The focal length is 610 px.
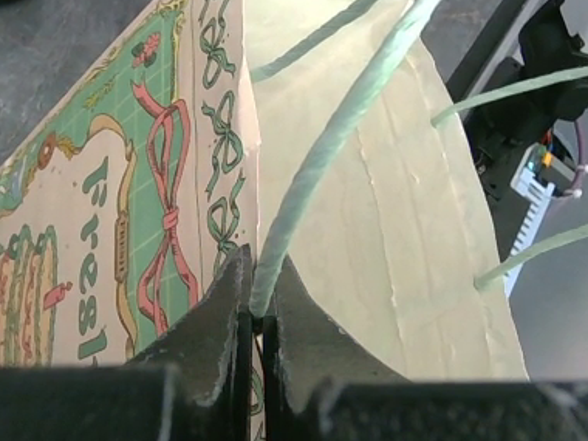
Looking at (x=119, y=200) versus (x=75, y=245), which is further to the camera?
(x=75, y=245)

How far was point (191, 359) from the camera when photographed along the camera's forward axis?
82mm

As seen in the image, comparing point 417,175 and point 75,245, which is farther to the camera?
point 417,175

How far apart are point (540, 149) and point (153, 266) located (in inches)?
22.40

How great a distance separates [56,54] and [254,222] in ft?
1.32

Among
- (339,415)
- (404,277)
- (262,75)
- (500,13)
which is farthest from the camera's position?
(500,13)

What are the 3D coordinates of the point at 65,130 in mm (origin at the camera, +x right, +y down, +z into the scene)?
(-106, -41, 273)

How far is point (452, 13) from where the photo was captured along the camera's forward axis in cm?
71.3

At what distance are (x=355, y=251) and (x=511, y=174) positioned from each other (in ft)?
1.29

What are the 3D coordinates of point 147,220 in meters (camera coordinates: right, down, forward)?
(-0.048, 0.000, 0.196)

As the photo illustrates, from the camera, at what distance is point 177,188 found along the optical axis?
0.610ft

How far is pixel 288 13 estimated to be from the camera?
0.25 m

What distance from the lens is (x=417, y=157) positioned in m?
0.28

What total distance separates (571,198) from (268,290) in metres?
0.61

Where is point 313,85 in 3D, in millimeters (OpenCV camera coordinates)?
(9, -62, 278)

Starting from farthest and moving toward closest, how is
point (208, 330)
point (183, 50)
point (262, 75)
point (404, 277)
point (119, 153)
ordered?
1. point (404, 277)
2. point (262, 75)
3. point (119, 153)
4. point (183, 50)
5. point (208, 330)

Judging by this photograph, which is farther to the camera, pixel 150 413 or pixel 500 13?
pixel 500 13

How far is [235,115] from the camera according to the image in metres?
0.17

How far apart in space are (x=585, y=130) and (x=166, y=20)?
2.049 feet

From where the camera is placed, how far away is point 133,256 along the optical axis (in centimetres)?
19.9

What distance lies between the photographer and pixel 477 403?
1.33 inches

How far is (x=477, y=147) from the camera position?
0.61m

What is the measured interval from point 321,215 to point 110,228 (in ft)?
0.33
